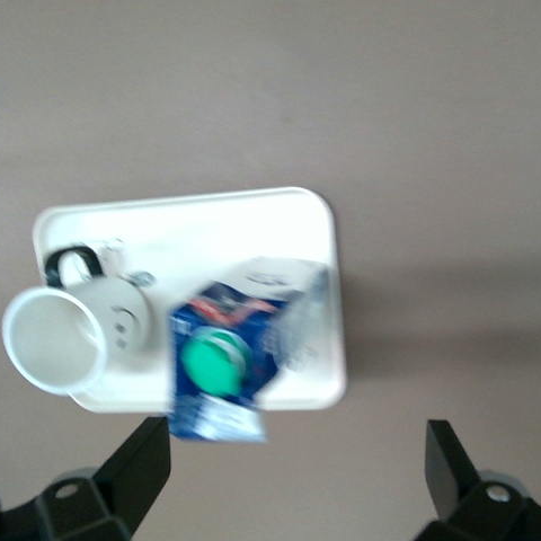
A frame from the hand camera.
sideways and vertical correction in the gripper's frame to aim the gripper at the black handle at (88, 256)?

You'd move 230 mm to the left and 44 mm up.

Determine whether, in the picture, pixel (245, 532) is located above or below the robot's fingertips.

Pixel (245, 532) appears below the robot's fingertips in the picture.

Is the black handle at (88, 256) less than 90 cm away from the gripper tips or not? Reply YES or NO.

YES

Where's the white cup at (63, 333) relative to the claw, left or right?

It's left for the white cup at (63, 333).

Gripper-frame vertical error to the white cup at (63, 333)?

The up/down move of the end effector in its own frame that lines it up with the white cup at (63, 333) is 30 mm down.

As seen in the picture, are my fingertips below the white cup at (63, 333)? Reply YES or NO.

YES.

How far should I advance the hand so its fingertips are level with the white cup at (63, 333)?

Estimated 262 mm.

